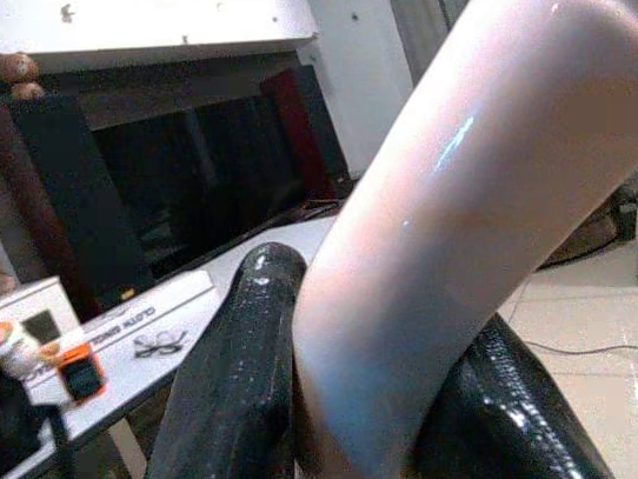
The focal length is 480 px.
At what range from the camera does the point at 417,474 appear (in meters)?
0.072

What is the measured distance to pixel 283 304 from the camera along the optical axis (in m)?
0.071

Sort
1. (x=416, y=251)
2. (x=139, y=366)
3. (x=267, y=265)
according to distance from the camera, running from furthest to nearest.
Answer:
(x=139, y=366), (x=267, y=265), (x=416, y=251)

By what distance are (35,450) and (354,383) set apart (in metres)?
0.786

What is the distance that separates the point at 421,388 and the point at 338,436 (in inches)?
0.53

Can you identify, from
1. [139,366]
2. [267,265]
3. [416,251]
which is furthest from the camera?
[139,366]

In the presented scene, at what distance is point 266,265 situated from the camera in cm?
8.0

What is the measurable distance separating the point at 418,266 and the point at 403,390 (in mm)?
17

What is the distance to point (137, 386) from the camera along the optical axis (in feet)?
2.583

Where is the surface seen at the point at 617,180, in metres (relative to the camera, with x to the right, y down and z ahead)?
(0.039, -0.008, 0.063)

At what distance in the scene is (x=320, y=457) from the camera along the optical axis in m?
0.069

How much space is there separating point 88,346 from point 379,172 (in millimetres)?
906

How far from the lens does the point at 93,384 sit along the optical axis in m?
0.808

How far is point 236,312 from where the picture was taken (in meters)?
0.067

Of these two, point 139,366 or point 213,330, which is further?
point 139,366

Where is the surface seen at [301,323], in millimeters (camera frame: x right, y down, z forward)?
(-2, 12, 67)

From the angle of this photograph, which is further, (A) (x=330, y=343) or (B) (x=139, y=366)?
(B) (x=139, y=366)

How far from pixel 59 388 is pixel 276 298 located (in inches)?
36.76

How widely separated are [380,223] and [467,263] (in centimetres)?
1.2

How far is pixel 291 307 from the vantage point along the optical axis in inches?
2.84

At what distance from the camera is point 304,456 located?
70 millimetres

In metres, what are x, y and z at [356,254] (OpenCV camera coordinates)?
(0.005, 0.002, 0.063)
